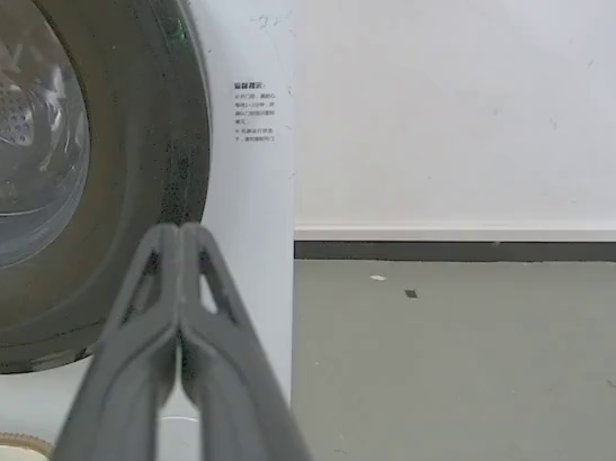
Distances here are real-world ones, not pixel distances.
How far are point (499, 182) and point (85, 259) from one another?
2.588ft

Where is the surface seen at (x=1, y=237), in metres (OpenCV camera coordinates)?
(-0.286, 0.008, 0.474)

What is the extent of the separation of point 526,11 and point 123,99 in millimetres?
735

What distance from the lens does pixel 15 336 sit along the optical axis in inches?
18.01

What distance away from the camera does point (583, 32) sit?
91.9 centimetres

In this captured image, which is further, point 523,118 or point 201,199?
point 523,118

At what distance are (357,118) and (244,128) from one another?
0.574 metres

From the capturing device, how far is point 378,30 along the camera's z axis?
0.891 m

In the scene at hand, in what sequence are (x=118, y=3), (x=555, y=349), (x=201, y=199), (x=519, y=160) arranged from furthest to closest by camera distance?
(x=519, y=160) → (x=555, y=349) → (x=201, y=199) → (x=118, y=3)

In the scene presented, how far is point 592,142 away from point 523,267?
0.243 metres

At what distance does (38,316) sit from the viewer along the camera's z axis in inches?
17.72

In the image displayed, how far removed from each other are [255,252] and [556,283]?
2.508 ft

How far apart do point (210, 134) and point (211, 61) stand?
59 millimetres

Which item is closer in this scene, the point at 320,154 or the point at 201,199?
the point at 201,199

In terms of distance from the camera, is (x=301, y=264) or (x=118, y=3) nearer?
(x=118, y=3)

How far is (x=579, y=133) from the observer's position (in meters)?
1.002

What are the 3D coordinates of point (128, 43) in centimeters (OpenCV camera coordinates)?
(-11.1, -12.0, 33.2)

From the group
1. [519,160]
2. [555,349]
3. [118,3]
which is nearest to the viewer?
[118,3]

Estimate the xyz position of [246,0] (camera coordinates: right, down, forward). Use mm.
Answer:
(-40, -155, 366)

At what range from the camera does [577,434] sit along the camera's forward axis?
78.7 centimetres

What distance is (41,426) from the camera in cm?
57.4

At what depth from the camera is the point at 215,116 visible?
0.405 metres

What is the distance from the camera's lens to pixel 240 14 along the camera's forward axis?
0.370 m
